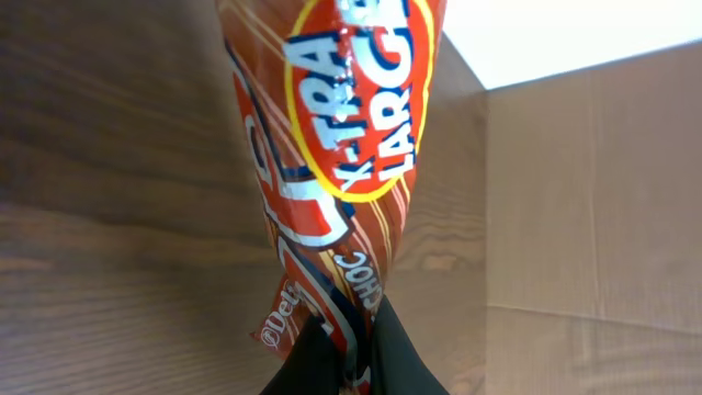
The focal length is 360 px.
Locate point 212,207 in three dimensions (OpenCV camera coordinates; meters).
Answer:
(-0.081, 0.007, 0.212)

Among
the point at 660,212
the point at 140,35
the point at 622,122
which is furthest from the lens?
the point at 622,122

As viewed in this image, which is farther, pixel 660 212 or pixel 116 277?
pixel 660 212

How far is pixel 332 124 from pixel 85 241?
0.152 meters

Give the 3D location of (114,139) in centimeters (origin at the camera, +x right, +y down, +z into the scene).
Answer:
(-11.3, -2.7, 17.1)

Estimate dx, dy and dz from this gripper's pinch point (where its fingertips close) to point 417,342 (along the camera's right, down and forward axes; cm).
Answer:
(8.2, 13.8, 32.3)

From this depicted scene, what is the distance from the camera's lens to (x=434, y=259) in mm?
471

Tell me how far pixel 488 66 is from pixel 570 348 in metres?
0.483

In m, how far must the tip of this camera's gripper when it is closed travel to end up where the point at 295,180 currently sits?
0.046

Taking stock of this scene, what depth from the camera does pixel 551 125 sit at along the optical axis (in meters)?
0.631

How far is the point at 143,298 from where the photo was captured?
0.178 metres

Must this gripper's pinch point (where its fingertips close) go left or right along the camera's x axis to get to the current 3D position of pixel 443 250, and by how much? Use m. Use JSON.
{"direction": "right", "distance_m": 0.134}

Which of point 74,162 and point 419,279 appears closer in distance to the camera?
point 74,162

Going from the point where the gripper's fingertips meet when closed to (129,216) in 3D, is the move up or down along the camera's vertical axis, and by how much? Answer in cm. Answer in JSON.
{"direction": "up", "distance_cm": 2.5}

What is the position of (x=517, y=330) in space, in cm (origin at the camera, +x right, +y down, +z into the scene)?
(28.9, 23.0, 60.3)

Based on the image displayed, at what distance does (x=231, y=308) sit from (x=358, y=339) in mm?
165

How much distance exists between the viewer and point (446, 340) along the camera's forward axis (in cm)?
49.0

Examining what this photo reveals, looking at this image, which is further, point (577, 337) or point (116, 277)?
point (577, 337)

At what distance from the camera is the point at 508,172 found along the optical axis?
0.659 metres

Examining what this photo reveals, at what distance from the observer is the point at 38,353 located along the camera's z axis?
0.145 meters

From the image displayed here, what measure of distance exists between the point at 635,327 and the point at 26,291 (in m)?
0.683

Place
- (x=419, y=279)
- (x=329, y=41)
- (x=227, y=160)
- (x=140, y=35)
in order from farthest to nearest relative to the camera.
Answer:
(x=419, y=279) → (x=227, y=160) → (x=140, y=35) → (x=329, y=41)

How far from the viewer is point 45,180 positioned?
0.488ft

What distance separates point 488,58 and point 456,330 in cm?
44.3

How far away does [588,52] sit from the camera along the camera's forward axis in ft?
1.852

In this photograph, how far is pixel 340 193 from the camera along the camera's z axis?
0.238ft

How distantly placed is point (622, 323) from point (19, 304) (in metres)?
0.679
